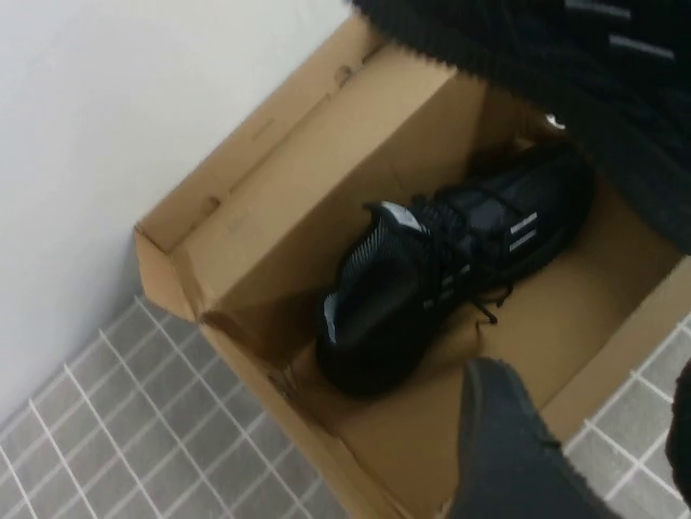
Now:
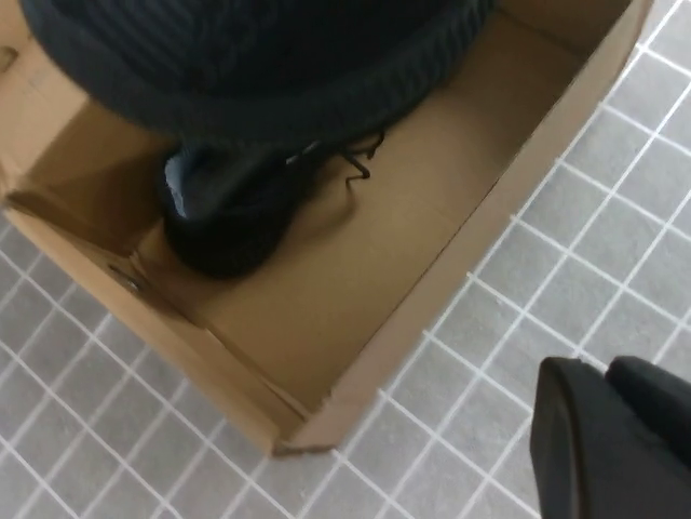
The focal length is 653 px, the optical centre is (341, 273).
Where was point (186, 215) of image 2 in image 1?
[336, 341]
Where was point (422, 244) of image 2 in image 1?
[542, 388]
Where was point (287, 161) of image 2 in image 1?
[424, 304]
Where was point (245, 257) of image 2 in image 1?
[380, 381]
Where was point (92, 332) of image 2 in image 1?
[244, 429]
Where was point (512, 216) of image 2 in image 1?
[632, 372]
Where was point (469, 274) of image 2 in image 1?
[586, 421]
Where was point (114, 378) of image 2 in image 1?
[257, 472]
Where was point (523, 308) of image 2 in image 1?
[638, 460]
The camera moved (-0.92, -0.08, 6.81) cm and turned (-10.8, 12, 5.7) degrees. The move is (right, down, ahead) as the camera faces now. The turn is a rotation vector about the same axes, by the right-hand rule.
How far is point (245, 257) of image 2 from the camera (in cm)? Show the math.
Same point in image 1: (380, 381)
Lens distortion: small
Corrected for the turn = (380, 381) rotated by (10.8, -12, -5.7) degrees = (247, 260)
Parallax in y = 260 - 257 = 3 px, too small to triangulate
Estimated depth: about 44.8 cm
